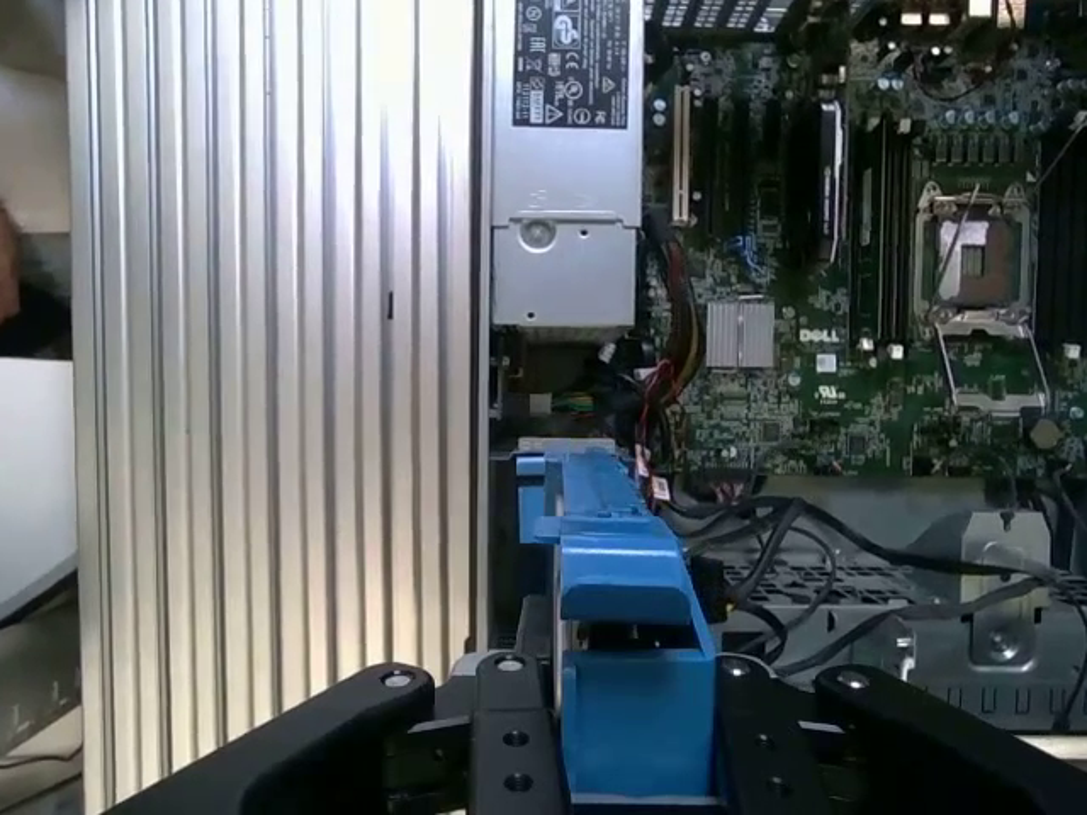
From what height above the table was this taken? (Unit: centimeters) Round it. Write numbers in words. Forty-five centimetres
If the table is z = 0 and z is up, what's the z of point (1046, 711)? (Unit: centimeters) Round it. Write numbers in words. Nine centimetres
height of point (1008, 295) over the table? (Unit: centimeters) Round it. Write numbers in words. Two centimetres
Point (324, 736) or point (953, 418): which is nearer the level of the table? Point (953, 418)
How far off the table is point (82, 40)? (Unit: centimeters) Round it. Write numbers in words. Zero centimetres
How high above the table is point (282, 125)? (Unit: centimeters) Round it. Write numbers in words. Zero centimetres
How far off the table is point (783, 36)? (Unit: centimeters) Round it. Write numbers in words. Two centimetres
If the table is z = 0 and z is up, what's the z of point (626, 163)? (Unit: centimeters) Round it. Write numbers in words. Sixteen centimetres
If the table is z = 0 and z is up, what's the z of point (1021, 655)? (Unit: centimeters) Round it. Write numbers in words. Nine centimetres
